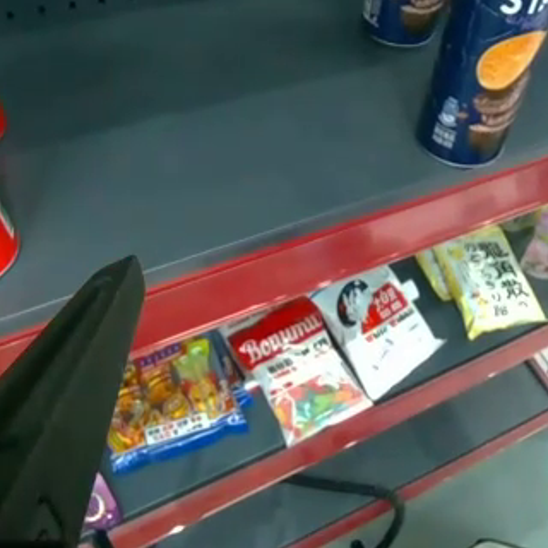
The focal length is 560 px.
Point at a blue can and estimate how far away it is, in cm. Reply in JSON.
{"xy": [499, 23], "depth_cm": 32.9}
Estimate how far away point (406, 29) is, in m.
0.473
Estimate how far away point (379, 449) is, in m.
1.129
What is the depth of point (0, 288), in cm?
31.6
